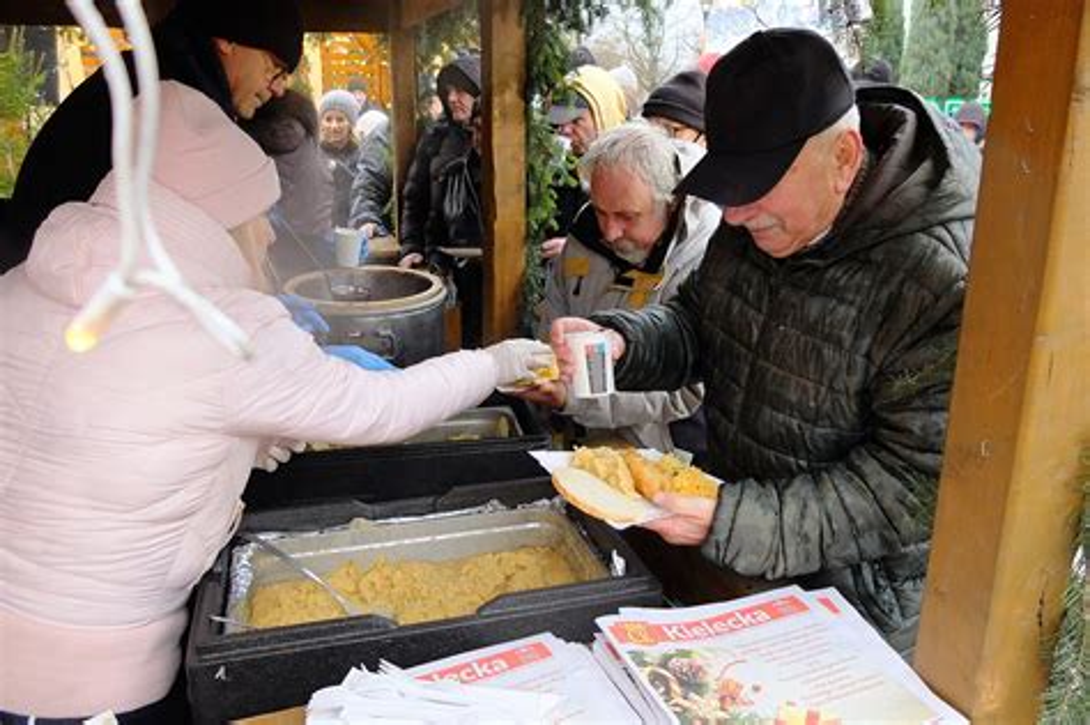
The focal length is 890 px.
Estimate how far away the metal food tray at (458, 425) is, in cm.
245.5
